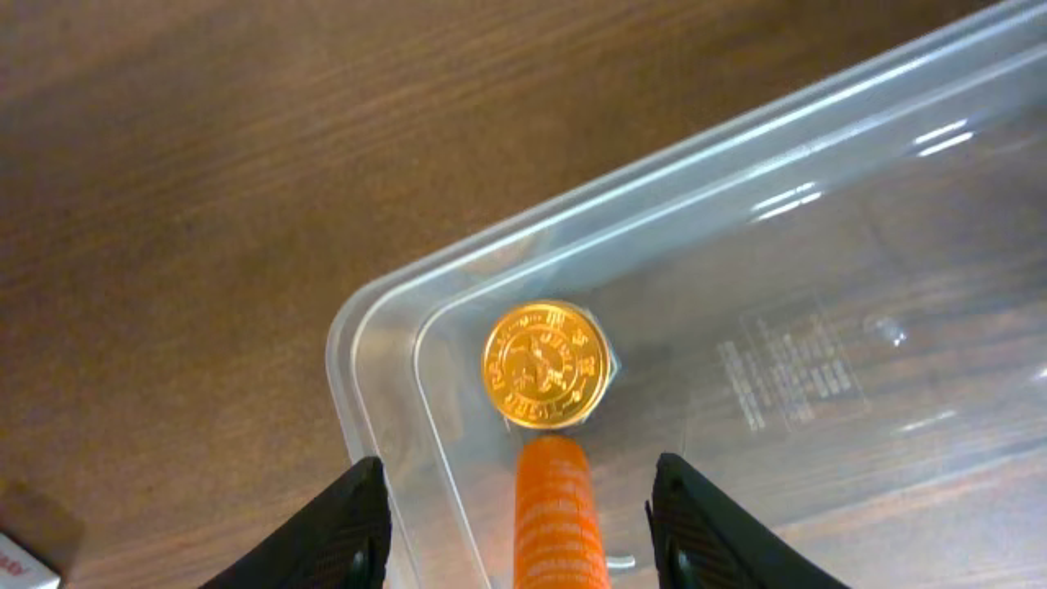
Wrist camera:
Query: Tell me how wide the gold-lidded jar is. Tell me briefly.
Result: Approximately 39 millimetres.
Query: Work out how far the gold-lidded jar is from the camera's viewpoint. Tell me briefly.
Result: 161 millimetres or so.
